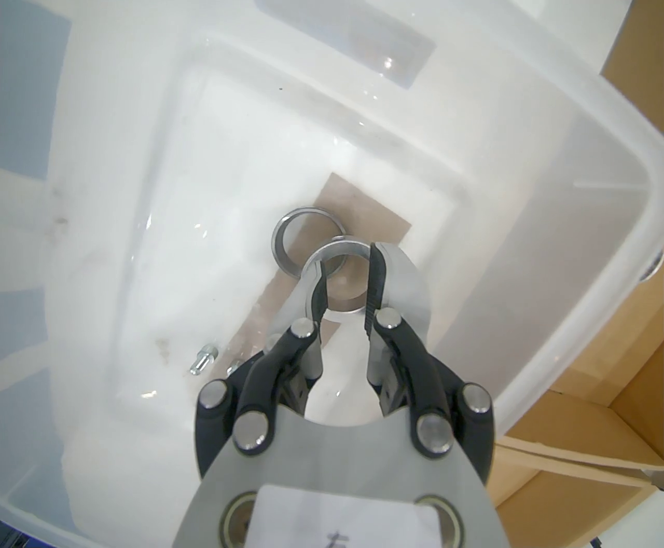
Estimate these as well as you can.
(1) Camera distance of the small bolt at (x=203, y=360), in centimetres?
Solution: 18.2 cm
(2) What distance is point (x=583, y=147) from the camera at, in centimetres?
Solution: 14.5 cm
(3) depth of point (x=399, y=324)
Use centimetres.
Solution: 8.4 cm
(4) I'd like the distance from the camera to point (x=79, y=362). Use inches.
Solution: 6.8 in
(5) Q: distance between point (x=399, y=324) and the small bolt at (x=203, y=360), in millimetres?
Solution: 176 mm
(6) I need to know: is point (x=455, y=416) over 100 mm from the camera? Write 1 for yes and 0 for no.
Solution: 0
